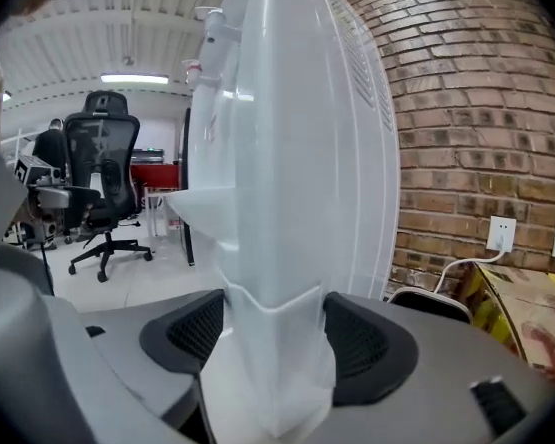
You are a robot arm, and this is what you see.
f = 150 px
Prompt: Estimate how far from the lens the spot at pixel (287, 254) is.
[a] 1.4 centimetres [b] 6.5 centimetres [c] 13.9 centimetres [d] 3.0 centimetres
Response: b

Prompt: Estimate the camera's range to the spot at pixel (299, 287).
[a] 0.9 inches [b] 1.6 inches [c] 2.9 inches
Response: c

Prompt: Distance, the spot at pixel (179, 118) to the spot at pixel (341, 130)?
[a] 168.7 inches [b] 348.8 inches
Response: a

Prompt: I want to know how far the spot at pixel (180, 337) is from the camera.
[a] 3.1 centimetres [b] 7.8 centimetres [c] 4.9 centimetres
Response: c

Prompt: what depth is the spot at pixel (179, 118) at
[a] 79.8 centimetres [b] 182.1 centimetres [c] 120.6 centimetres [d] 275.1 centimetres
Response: d

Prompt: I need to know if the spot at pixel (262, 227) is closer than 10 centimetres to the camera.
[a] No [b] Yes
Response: b

